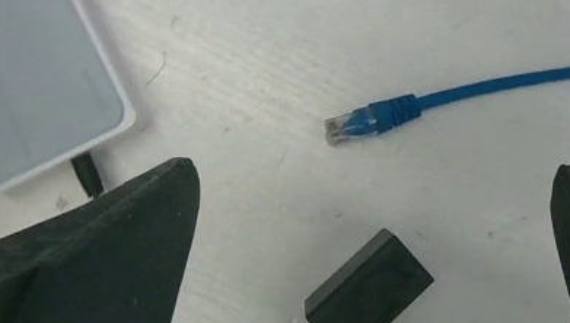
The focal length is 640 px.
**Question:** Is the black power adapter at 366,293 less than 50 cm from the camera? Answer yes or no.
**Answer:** Yes

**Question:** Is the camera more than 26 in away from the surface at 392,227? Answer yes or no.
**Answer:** No

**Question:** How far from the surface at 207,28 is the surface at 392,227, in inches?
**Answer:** They're about 5 in apart.

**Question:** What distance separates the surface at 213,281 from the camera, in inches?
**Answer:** It's about 12 in away.

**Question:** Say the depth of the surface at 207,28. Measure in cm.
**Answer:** Roughly 29 cm.

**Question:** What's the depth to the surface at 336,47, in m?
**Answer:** 0.29 m, roughly.

